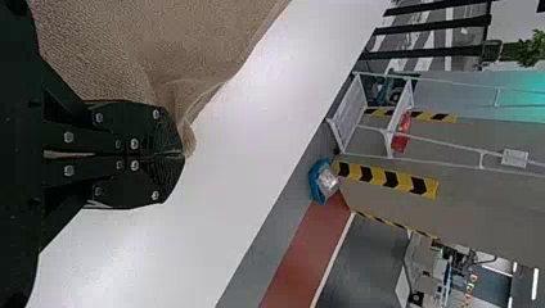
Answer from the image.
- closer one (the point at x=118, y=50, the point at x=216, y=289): The point at x=118, y=50.
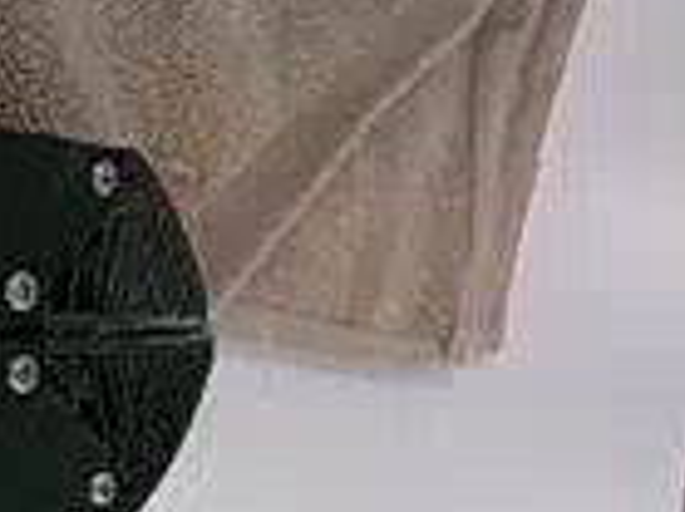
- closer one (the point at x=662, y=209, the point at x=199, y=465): The point at x=199, y=465.
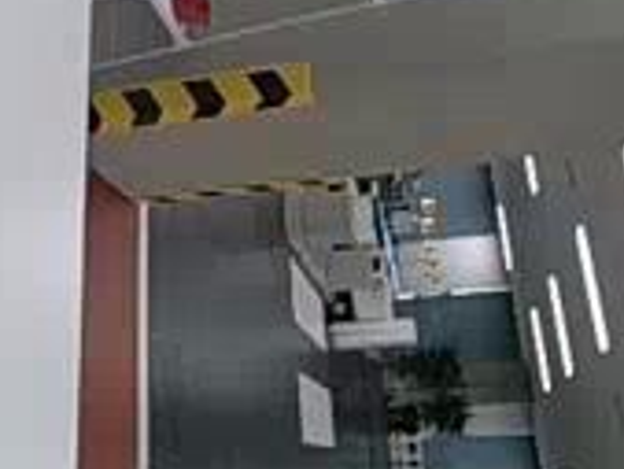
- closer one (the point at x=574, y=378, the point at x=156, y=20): The point at x=156, y=20.
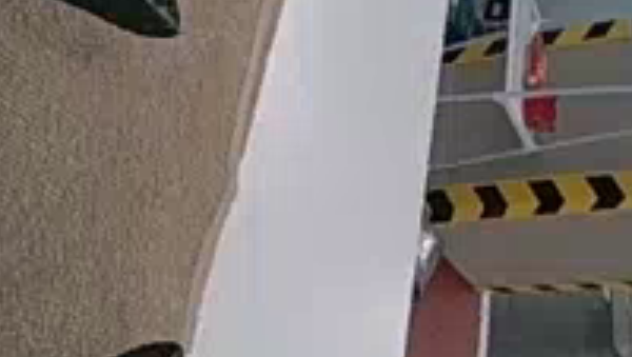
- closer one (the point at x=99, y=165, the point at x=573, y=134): The point at x=99, y=165.
